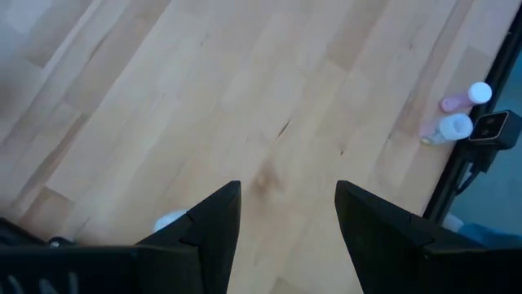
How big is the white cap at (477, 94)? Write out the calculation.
Actual size ≈ 2.8 cm
Edge pixels: (472, 101), (487, 85)
Size in the image = √((487 - 472)² + (101 - 85)²) = 22 px
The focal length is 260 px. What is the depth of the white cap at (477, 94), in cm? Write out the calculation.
Distance = focal length · actual size / size in the image = 260 · 2.8 / 22 = 33.1 cm
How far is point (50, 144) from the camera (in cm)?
35.5
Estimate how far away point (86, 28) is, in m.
0.376
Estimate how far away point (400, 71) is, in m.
0.394
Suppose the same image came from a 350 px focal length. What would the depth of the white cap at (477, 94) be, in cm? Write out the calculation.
Distance = focal length · actual size / size in the image = 350 · 2.8 / 22 = 44.5 cm
